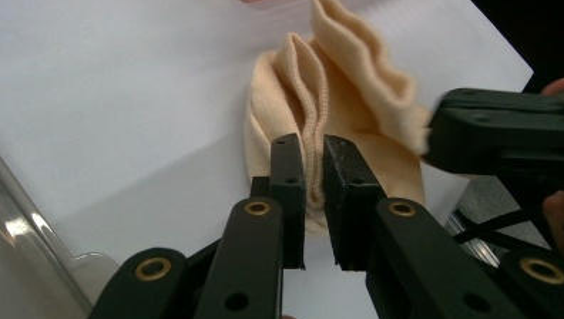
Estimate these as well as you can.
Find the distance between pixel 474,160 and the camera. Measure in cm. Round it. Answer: 9 centimeters.
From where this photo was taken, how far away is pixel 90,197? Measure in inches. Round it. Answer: 4 inches.
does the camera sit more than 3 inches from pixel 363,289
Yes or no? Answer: Yes.
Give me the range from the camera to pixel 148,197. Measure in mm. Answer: 103 millimeters.
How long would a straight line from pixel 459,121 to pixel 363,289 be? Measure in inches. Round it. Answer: 3 inches.
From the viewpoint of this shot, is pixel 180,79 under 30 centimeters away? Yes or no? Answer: Yes.
